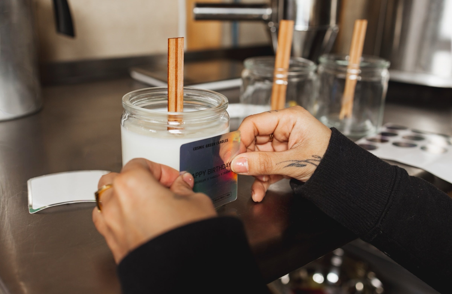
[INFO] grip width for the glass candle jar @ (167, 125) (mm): 82
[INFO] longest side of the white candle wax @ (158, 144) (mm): 80
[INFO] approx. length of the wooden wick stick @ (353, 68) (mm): 118
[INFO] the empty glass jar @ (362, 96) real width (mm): 81
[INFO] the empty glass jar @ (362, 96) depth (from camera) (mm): 720
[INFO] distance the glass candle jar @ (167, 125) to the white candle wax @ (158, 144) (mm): 16
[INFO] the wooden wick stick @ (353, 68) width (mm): 14
